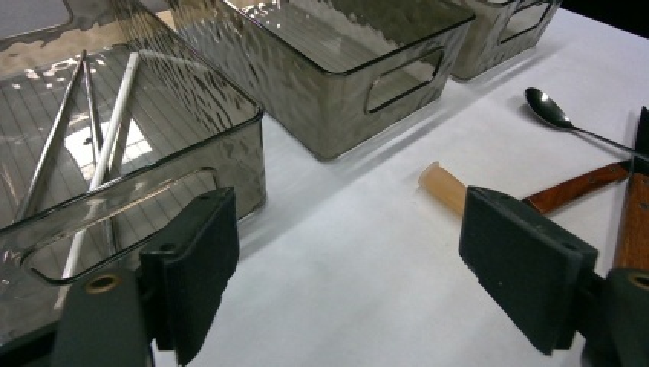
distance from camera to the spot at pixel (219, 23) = 27.1 cm
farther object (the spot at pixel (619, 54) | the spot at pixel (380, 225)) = The spot at pixel (619, 54)
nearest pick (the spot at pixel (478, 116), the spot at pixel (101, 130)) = The spot at pixel (101, 130)
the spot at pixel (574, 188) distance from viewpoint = 23.9 cm
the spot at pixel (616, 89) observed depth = 34.2 cm
